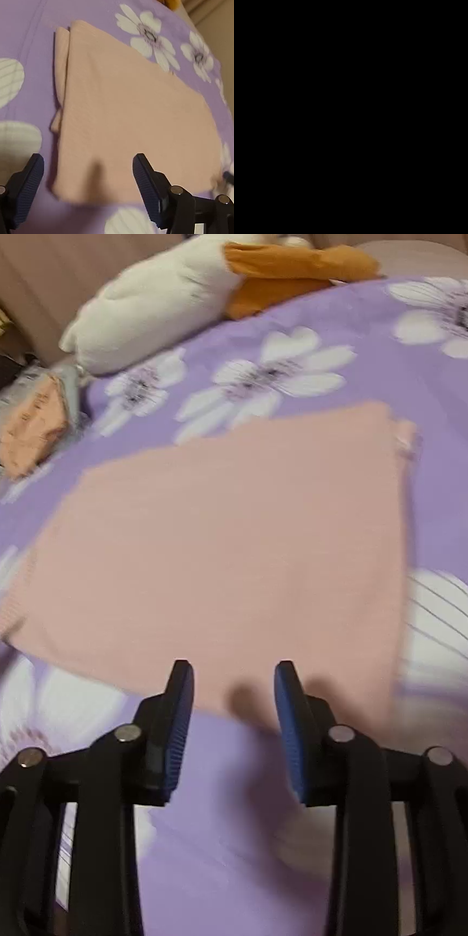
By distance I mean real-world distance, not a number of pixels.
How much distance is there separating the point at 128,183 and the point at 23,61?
175 mm

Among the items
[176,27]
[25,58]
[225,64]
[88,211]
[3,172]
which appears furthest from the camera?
[225,64]

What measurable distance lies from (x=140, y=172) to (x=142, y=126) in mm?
127

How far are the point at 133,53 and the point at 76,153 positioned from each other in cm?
21.9

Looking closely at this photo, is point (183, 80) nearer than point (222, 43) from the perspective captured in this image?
Yes

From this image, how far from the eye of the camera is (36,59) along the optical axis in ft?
0.567

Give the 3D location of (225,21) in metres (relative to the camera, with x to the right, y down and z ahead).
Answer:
(0.985, -0.803, 1.110)

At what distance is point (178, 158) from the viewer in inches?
10.09

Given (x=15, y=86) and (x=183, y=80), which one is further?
(x=183, y=80)

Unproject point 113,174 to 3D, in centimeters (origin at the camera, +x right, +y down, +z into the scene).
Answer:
(-0.3, 5.9, 16.9)

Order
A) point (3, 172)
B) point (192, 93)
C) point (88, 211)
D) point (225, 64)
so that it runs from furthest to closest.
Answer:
point (225, 64)
point (192, 93)
point (88, 211)
point (3, 172)

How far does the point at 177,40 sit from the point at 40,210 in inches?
25.09

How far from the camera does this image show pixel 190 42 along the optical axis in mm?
584

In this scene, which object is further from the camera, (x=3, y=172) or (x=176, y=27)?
(x=176, y=27)

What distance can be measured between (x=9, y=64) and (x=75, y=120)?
0.093 meters

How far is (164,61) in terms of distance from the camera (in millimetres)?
407

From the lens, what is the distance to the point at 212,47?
1.220m

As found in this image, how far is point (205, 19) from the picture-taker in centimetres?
128.2

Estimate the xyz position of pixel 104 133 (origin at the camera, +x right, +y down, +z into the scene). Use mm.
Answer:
(-13, 18, 185)

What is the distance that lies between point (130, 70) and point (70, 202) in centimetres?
21.1

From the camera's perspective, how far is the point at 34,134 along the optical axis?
0.138m

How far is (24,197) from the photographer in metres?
0.071

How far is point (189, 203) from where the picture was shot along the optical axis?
70mm
